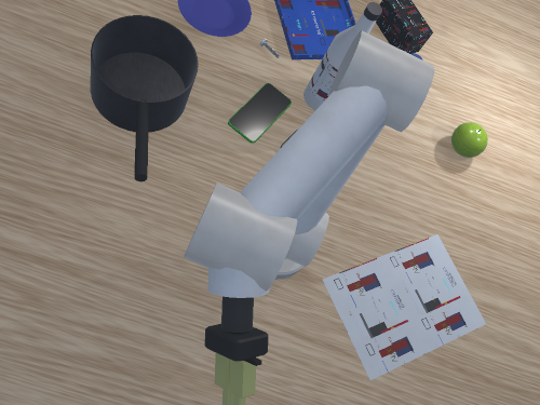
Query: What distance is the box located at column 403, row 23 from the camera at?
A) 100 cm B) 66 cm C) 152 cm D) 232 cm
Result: C)
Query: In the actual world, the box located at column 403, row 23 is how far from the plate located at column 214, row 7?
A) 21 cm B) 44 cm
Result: B)
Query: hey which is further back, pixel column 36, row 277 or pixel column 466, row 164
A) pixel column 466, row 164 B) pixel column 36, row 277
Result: A)
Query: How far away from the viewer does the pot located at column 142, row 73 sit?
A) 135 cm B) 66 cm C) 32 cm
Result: A)
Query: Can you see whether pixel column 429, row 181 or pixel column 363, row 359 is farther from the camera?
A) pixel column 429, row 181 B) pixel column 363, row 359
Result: A)
